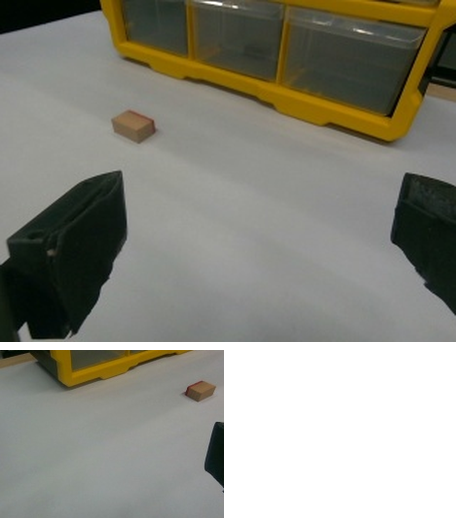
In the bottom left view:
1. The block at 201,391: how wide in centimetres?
roughly 3.6 centimeters
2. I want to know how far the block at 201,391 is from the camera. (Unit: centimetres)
roughly 30.3 centimeters
